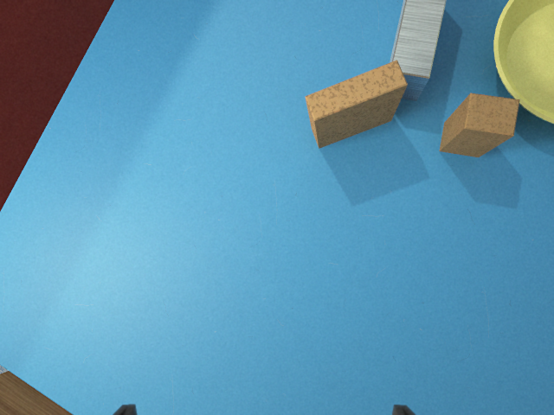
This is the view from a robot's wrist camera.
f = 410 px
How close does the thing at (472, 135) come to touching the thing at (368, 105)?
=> 3.8 cm
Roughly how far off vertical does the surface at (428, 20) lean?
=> 90°
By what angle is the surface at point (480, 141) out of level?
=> 90°
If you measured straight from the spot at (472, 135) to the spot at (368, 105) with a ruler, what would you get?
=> 6.7 cm
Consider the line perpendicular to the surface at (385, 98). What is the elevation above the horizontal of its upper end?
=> 0°
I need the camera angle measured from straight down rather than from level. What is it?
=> 10°
